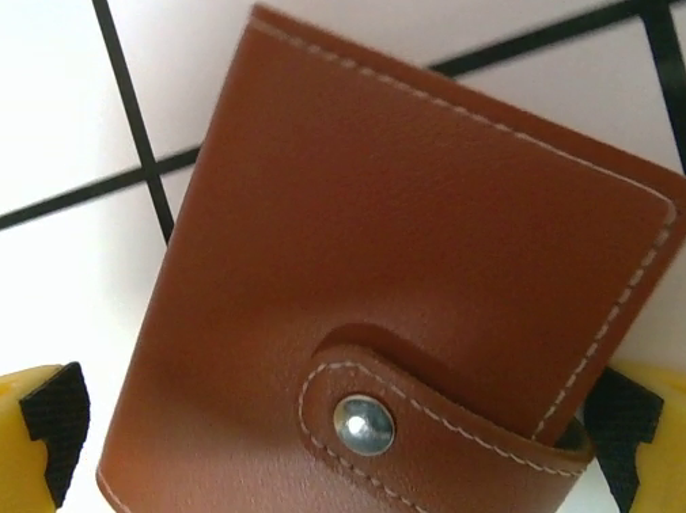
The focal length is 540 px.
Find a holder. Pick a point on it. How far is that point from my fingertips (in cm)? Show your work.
Where the fingertips would meet: at (337, 390), depth ~ 9.3 cm
Holder: at (434, 255), depth ~ 7.6 cm
Ahead = object depth - fingertip depth = 7.6 - 9.3 = -1.7 cm
Right of the fingertips ~ 1.3 cm
Down from the fingertips ~ -2.5 cm
Total distance = sqrt(ahead**2 + right**2 + down**2) = sqrt((-1.7)**2 + 1.3**2 + (-2.5)**2) = 3.3 cm
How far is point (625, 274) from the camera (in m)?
0.07
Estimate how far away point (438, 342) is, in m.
0.08
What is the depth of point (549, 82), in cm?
8.8
